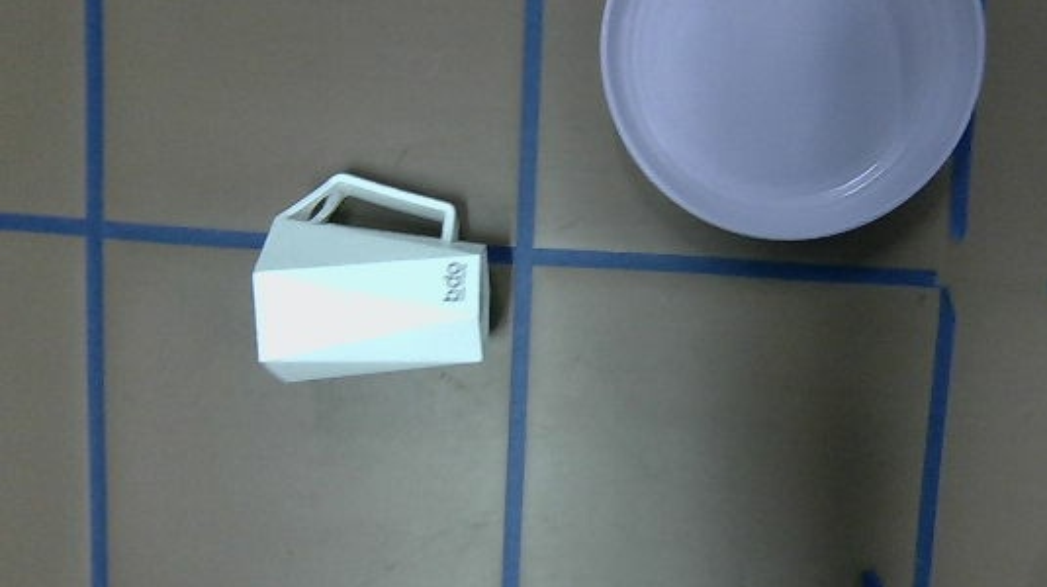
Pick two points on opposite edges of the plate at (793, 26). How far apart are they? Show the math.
True span ~ 19.9 cm
Opposite edges: (601, 44), (983, 44)
Span in the image = 983 - 601 = 382 px
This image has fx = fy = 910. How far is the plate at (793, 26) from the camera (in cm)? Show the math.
Depth = focal length * true span / span in the image = 910 * 19.9 / 382 = 47.4 cm
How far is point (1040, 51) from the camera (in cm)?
49.4
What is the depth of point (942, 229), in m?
0.506
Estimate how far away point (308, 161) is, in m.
0.502
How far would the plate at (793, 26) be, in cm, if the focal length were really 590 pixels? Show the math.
Depth = focal length * true span / span in the image = 590 * 19.9 / 382 = 30.7 cm
